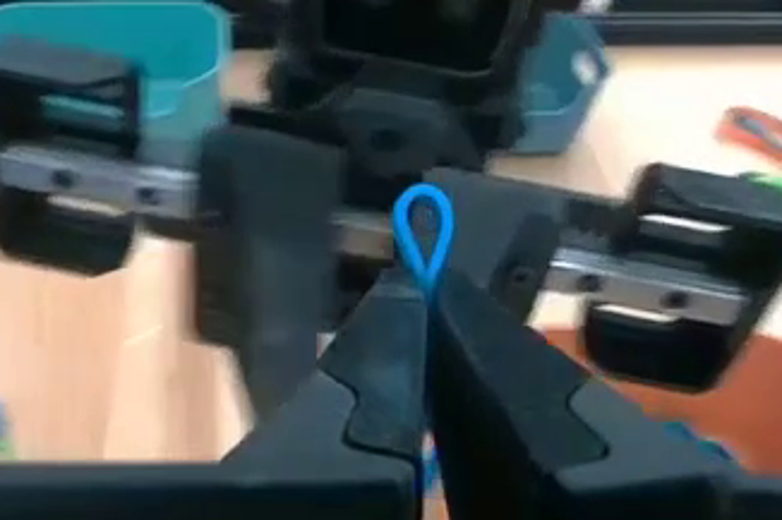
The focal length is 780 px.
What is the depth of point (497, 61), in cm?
17.3
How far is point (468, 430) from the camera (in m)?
0.08
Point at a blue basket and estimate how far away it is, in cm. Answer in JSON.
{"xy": [564, 77], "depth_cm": 50.5}
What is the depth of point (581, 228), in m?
0.17
